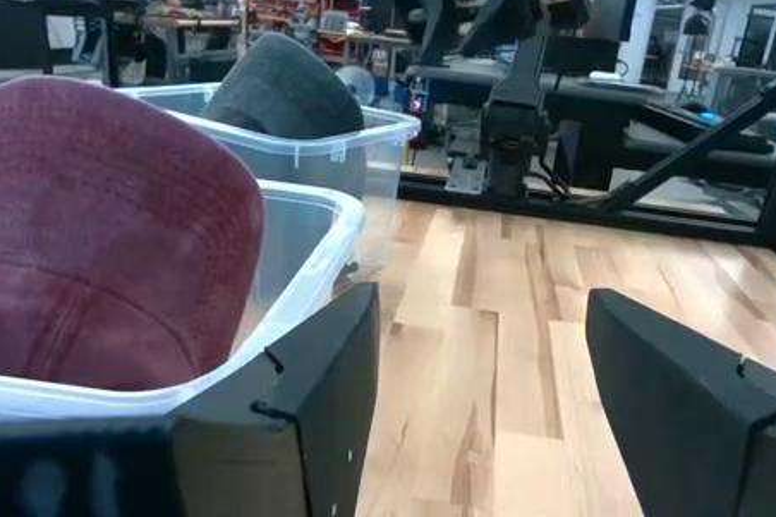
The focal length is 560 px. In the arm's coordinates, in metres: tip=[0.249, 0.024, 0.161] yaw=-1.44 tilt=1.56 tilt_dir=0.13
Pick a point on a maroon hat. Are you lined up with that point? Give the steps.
Maroon hat: at (60, 244)
Going straight down, the gripper lands: below the picture
Error right in the picture ≈ -0.157 m
Error up in the picture ≈ 0.104 m
Picture right, in the arm's axes = (cos(yaw), sin(yaw)) = (cos(-1.44), sin(-1.44)) = (0.130, -0.991)
Picture up, in the arm's axes = (-sin(yaw), cos(yaw)) = (0.991, 0.130)
Move = error right × picture right + error up × picture up = -0.157 × (0.130, -0.991) + 0.104 × (0.991, 0.130) = (0.083, 0.169) m
New position = tip + move = (0.249, 0.024) + (0.083, 0.169) = (0.332, 0.193) m
Distance to move = √(0.083² + 0.169²) = 0.188 m
Lined up (within 0.02 m)? 0.188 ≥ 0.02, so no
